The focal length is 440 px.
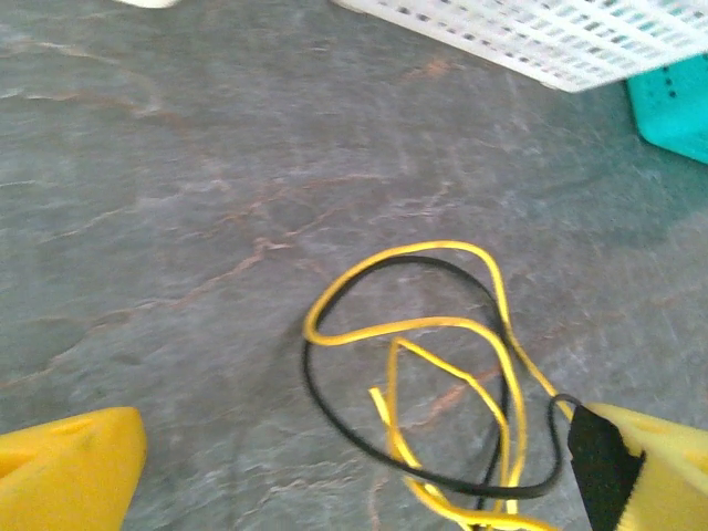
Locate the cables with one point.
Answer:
(443, 375)

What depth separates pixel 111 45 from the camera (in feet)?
0.537

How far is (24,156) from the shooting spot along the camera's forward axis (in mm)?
142

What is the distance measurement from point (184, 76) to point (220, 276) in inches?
3.27

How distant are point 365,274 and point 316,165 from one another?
0.053 m

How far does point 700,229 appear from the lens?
13.61 inches

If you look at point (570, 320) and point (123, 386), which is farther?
point (570, 320)

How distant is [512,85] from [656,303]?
17.6cm

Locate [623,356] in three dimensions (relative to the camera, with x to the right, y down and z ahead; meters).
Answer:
(0.167, 0.055, 0.262)

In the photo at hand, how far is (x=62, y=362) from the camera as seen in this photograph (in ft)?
0.438

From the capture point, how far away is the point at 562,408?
0.227 metres

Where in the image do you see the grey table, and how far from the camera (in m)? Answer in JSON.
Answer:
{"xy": [167, 221], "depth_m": 0.158}

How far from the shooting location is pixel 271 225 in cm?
17.7

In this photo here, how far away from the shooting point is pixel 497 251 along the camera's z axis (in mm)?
233

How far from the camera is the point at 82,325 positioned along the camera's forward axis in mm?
138

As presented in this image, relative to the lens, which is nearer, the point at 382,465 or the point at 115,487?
the point at 115,487

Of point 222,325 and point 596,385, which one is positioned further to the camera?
point 596,385

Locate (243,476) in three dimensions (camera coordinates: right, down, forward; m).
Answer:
(-0.036, 0.073, 0.150)

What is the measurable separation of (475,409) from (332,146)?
0.139 meters
